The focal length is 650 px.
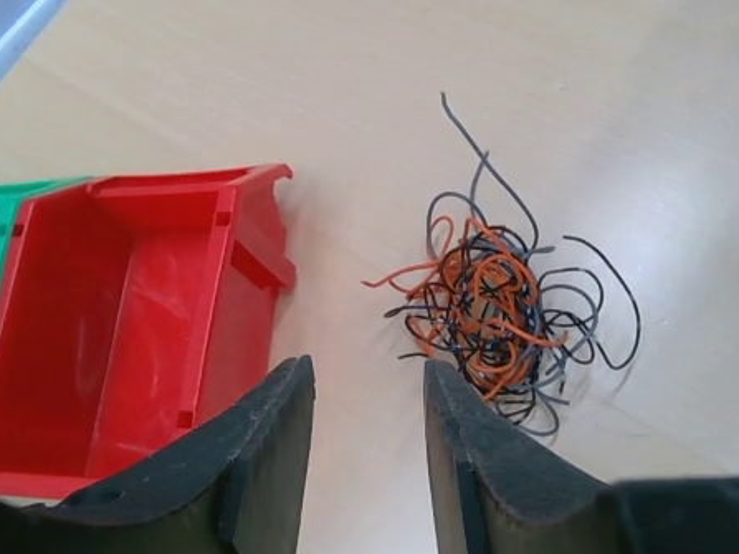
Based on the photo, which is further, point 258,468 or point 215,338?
point 215,338

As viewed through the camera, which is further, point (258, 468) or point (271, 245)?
point (271, 245)

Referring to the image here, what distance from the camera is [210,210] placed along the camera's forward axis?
0.36 meters

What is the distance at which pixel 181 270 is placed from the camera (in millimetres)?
380

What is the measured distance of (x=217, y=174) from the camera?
0.35 metres

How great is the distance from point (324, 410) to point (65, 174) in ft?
0.82

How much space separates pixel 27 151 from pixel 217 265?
0.25 metres

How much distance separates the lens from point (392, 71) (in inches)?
15.47

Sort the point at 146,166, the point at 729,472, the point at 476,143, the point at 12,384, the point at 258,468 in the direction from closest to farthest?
the point at 258,468 → the point at 729,472 → the point at 12,384 → the point at 476,143 → the point at 146,166

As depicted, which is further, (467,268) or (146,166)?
(146,166)

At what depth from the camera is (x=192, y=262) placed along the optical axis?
0.38m

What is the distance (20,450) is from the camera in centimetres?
30.7

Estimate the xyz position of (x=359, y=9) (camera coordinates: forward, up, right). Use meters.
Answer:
(0.417, 0.170, -0.006)

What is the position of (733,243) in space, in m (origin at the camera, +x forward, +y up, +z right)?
(0.303, 0.016, 0.174)

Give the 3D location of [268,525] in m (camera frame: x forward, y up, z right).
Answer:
(0.103, -0.040, -0.016)

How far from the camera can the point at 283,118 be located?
1.324 ft

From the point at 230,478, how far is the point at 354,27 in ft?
1.24

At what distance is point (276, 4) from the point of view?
43.9 centimetres

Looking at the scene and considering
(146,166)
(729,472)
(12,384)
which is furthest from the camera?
(146,166)

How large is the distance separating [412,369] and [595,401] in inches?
3.53

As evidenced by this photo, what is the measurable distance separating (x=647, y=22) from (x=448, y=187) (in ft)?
0.47

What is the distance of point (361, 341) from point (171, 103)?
21.7cm

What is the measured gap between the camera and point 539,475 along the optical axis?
7.9 centimetres
